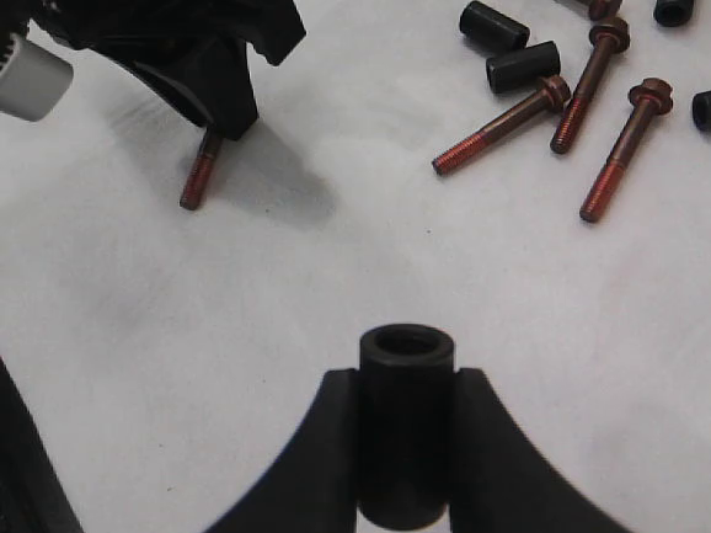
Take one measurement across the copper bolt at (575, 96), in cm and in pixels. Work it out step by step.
Actual size ≈ 6.9 cm
Endpoints: (552, 139), (620, 19)
Size in the image = √((620 − 552)² + (139 − 19)²) = 138 px
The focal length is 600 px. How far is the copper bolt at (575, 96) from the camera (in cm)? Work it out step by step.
Distance = focal length × actual size / size in the image = 600 × 6.9 / 138 = 30.0 cm
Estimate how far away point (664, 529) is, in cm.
22.2
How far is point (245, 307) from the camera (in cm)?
28.1
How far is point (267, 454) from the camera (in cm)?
25.3
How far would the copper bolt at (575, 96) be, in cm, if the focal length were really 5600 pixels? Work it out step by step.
Distance = focal length × actual size / size in the image = 5600 × 6.9 / 138 = 280.0 cm
